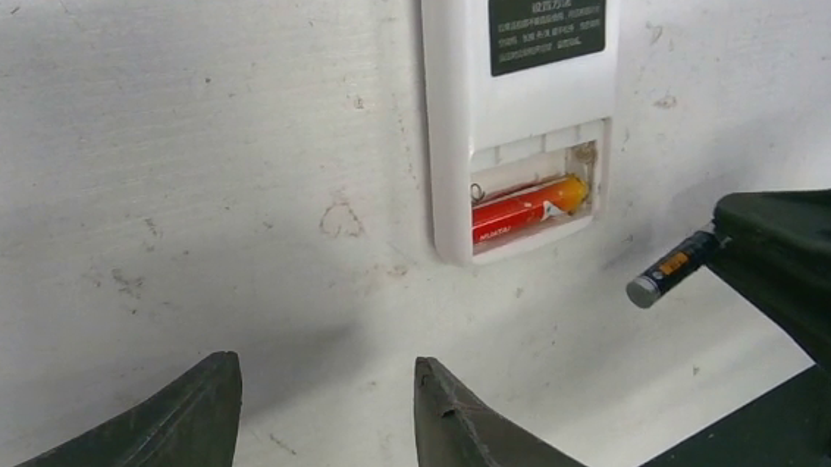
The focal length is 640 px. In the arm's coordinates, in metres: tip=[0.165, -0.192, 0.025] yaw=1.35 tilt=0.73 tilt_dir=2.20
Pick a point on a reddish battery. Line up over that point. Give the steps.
Reddish battery: pixel (546, 201)
Going straight down, the gripper lands at: (291, 336)
Gap right in the image ≈ 0.071 m
Gap up in the image ≈ 0.030 m
Image right, in the arm's axes = (cos(yaw), sin(yaw)) = (cos(1.35), sin(1.35)) = (0.219, 0.976)
Image up, in the arm's axes = (-sin(yaw), cos(yaw)) = (-0.976, 0.219)
Move = gap right * image right + gap up * image up = 0.071 * (0.219, 0.976) + 0.030 * (-0.976, 0.219) = (-0.014, 0.076) m
New position = tip + move = (0.165, -0.192) + (-0.014, 0.076) = (0.151, -0.116) m
Distance to move = sqrt((-0.014)^2 + 0.076^2) = 0.077 m
Lined up before moving (within 0.02 m)? 0.077 >= 0.02, so no
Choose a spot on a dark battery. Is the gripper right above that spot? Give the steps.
Dark battery: pixel (686, 257)
Going straight down, the gripper lands at: (291, 336)
Gap right in the image ≈ 0.126 m
Gap up in the image ≈ 0.009 m
Image right, in the arm's axes = (cos(yaw), sin(yaw)) = (cos(1.35), sin(1.35)) = (0.219, 0.976)
Image up, in the arm's axes = (-sin(yaw), cos(yaw)) = (-0.976, 0.219)
Move = gap right * image right + gap up * image up = 0.126 * (0.219, 0.976) + 0.009 * (-0.976, 0.219) = (0.019, 0.125) m
New position = tip + move = (0.165, -0.192) + (0.019, 0.125) = (0.184, -0.067) m
Distance to move = sqrt(0.019^2 + 0.125^2) = 0.126 m
Lined up (within 0.02 m)? 0.126 >= 0.02, so no
